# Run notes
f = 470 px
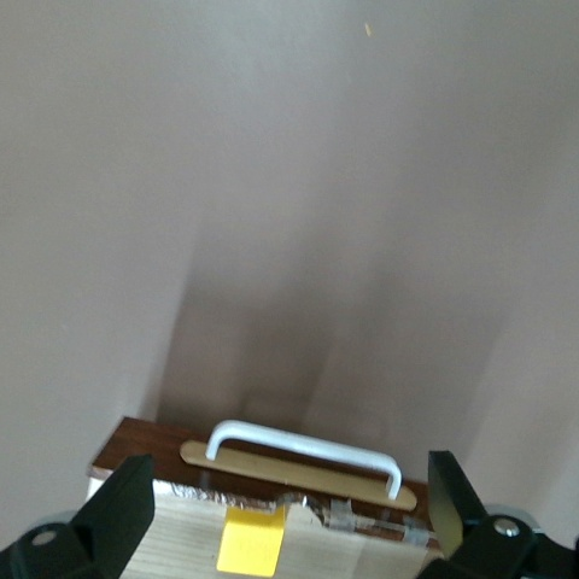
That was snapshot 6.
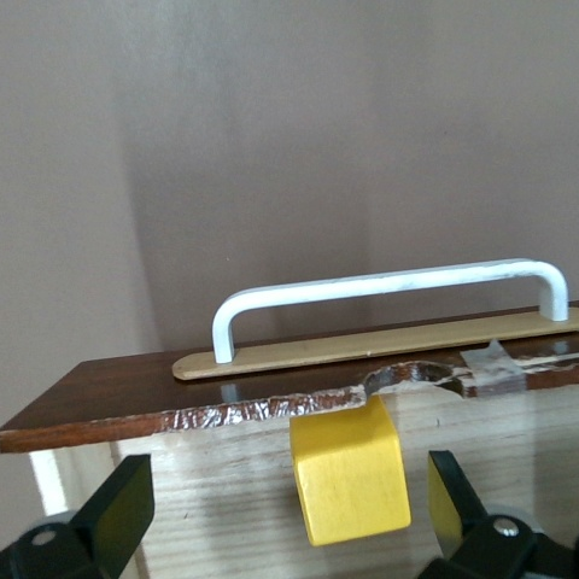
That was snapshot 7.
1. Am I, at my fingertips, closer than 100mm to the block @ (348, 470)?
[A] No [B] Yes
[B] Yes
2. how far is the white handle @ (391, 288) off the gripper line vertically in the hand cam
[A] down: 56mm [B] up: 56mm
[B] up: 56mm
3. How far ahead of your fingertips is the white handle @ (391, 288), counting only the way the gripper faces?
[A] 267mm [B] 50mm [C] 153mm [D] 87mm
[B] 50mm
